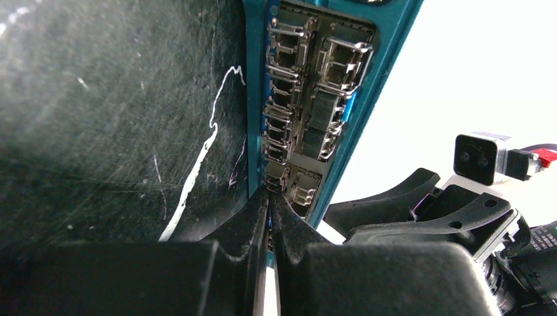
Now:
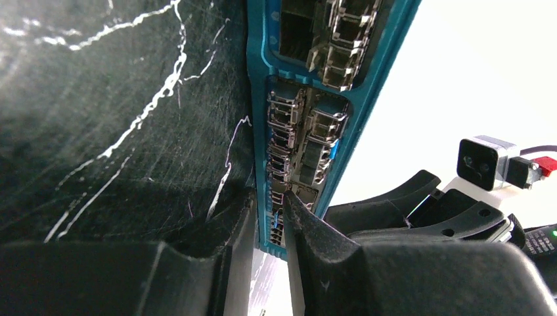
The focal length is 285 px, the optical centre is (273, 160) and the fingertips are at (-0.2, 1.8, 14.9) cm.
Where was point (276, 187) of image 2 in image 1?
[272, 170]
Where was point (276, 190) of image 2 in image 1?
[273, 173]
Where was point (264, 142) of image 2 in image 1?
[259, 108]
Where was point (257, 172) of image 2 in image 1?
[250, 154]
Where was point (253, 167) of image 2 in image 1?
[245, 146]
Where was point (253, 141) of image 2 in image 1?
[246, 108]
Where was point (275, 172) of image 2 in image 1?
[273, 144]
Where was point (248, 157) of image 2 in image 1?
[239, 127]
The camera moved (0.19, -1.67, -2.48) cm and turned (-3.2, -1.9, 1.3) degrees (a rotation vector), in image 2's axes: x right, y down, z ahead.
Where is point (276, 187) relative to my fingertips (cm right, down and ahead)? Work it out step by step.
Match in image 1: (272, 170)
Lens distortion: small
Without the rotation = (272, 170) rotated by (3.2, 1.9, -1.3) degrees = (282, 154)
Disparity in y = 154 - 187 = -33 px
Pixels from centre = 154 - 160 = -6 px
Depth = (focal length * move down - pixels from centre * move ahead) / disparity = (285 * (-1.67) - (-6) * (-2.48)) / (-33) = (-475.95 - 14.88) / (-33) = -490.83 / (-33) = 14.9 cm
Right of the camera = (x - centre x) * depth / focal length = (276 - 273) * 14.9 / 285 = 0.2 cm
Down from the camera = (y - centre y) * depth / focal length = (187 - 160) * 14.9 / 285 = 1.4 cm
Offset = (right, down, depth) - fingertips = (0.2, 1.4, 14.9) - (-0.2, 1.8, 14.9) = (0.4, -0.4, 0.0) cm
Between the fingers? yes
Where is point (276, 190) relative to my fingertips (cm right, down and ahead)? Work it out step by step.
Match in image 1: (273, 173)
Lens distortion: small
Without the rotation = (273, 173) rotated by (3.2, 1.9, -1.3) degrees = (283, 157)
Disparity in y = 157 - 190 = -33 px
Pixels from centre = 157 - 160 = -3 px
Depth = (focal length * move down - pixels from centre * move ahead) / disparity = (285 * (-1.67) - (-3) * (-2.48)) / (-33) = (-475.95 - 7.44) / (-33) = -483.39 / (-33) = 14.6 cm
Right of the camera = (x - centre x) * depth / focal length = (276 - 273) * 14.6 / 285 = 0.2 cm
Down from the camera = (y - centre y) * depth / focal length = (190 - 160) * 14.6 / 285 = 1.5 cm
Offset = (right, down, depth) - fingertips = (0.2, 1.5, 14.6) - (-0.2, 1.8, 14.9) = (0.4, -0.3, -0.3) cm
Between the fingers? yes
